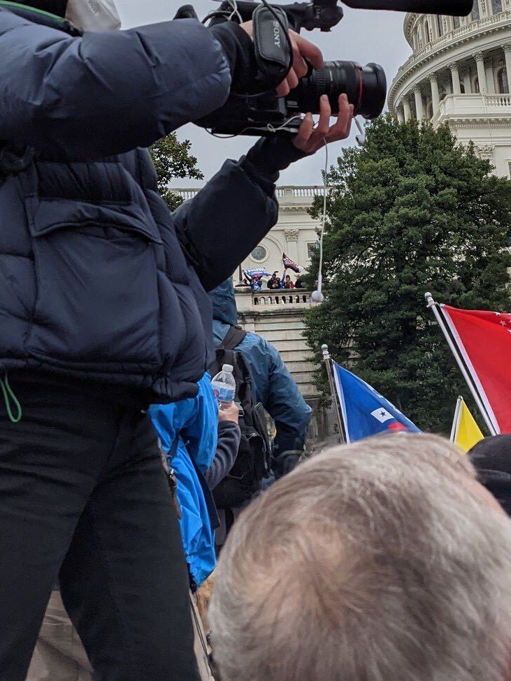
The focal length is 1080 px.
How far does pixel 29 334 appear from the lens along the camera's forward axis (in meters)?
1.85

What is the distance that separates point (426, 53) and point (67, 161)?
7456cm

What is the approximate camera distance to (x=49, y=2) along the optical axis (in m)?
2.13

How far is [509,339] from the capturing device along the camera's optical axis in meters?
7.20

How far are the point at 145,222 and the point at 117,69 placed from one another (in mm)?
368

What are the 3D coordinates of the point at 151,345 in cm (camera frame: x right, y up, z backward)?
(-18, -1, -194)

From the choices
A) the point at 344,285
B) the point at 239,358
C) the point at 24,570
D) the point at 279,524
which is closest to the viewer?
the point at 279,524

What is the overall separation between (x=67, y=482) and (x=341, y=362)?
34.3 meters

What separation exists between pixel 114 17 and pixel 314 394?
38.0 meters

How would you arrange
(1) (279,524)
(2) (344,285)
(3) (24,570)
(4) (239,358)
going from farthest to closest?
(2) (344,285) > (4) (239,358) > (3) (24,570) > (1) (279,524)

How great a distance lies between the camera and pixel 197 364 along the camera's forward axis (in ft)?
6.83

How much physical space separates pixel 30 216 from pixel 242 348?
12.3 feet

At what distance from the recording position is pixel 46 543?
73.6 inches

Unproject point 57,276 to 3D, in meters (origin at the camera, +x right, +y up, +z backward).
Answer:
(-0.34, 0.11, -1.90)

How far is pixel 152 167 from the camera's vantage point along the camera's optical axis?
2.36 m

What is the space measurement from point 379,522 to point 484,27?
239 feet

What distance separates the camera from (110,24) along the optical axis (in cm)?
226

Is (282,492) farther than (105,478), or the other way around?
(105,478)

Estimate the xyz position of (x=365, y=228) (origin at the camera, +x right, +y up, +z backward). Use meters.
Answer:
(3.68, 3.78, -36.04)

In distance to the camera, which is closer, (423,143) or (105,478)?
(105,478)

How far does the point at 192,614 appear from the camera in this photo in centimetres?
215

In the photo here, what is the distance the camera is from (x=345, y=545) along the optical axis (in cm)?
110

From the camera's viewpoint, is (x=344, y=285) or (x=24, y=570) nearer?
(x=24, y=570)
